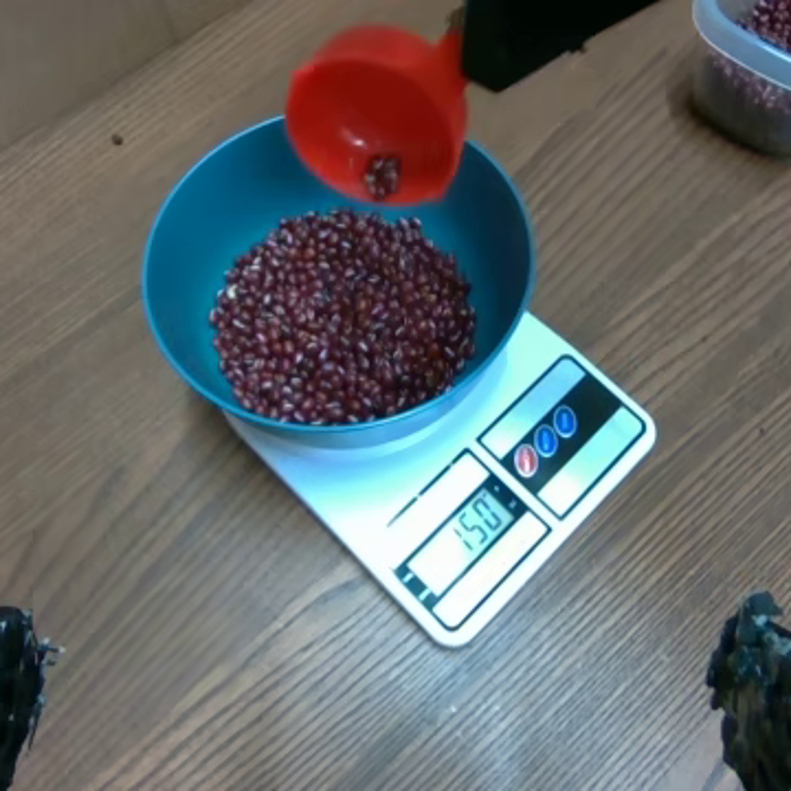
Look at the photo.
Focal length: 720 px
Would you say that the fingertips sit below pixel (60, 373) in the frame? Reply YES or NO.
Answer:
YES.
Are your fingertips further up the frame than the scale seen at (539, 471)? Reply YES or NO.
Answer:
NO.
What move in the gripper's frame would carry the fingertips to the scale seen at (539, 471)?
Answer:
7.3 cm right, 11.0 cm down and 22.2 cm forward.
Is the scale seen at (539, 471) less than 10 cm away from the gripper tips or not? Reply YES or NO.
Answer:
NO.
